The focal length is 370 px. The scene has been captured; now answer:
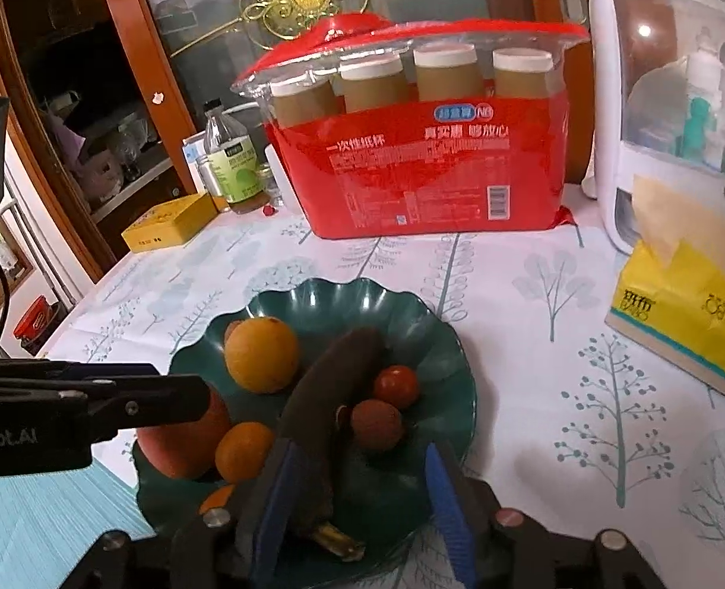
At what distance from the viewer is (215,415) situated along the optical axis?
201 mm

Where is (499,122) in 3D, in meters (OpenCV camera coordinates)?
(0.115, -0.152, 0.271)

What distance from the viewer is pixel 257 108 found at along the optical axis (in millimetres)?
456

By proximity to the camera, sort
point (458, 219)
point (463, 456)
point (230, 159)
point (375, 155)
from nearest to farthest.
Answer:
point (463, 456) < point (375, 155) < point (458, 219) < point (230, 159)

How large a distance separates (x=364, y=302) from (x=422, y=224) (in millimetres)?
132

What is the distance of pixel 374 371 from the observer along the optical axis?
228mm

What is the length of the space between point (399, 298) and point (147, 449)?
0.672 ft

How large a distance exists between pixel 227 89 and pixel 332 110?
379mm

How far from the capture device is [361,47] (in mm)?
270

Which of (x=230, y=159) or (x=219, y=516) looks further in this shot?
(x=230, y=159)

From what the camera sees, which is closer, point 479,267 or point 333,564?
point 333,564

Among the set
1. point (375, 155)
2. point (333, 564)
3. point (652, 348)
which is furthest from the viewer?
point (375, 155)

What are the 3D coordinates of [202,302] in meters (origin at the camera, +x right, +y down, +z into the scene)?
(-0.181, 0.005, 0.385)

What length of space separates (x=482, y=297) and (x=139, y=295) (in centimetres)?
44.8

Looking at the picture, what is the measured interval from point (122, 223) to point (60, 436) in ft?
4.97

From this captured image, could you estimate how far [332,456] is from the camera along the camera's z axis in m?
0.18

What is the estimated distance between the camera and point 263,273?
39.6 centimetres

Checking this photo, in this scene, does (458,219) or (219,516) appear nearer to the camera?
(219,516)

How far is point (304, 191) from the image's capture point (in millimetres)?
372

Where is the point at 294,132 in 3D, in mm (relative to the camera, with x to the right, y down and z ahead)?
(-62, -154, 312)

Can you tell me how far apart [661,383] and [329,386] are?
0.748 ft

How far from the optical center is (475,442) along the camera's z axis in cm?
19.3

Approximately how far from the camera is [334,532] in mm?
147
